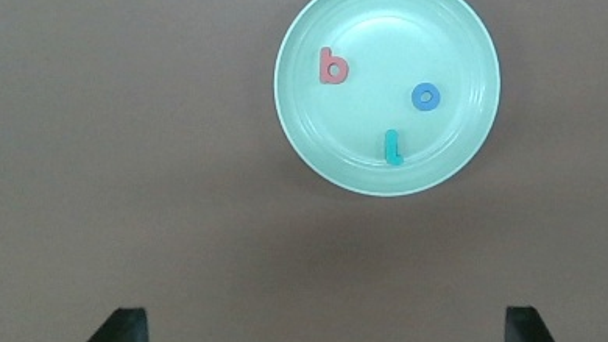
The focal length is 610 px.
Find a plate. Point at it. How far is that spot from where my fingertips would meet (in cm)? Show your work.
Where the fingertips would meet: pixel (328, 319), depth ~ 16.4 cm
Plate: pixel (387, 69), depth ~ 54.8 cm
Forward = object depth - fingertip depth = 54.8 - 16.4 = 38.4 cm
Right of the fingertips ~ 2.9 cm
Down from the fingertips ~ -8.2 cm
Total distance = sqrt(forward**2 + right**2 + down**2) = sqrt(38.4**2 + 2.9**2 + (-8.2)**2) = 39.4 cm
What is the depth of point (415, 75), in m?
0.549
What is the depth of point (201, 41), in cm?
54.7
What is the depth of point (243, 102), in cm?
55.4
